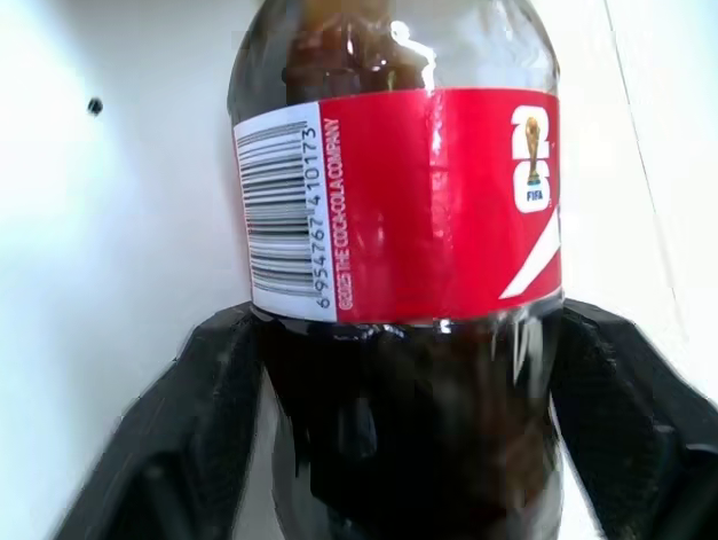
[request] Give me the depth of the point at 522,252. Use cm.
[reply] 6.8 centimeters
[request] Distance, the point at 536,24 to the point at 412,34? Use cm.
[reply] 2.5 centimeters
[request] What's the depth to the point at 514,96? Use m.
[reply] 0.066 meters
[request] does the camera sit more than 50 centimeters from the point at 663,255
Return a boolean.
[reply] False
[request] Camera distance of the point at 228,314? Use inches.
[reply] 3.3 inches
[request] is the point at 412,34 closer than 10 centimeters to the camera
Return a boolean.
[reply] True
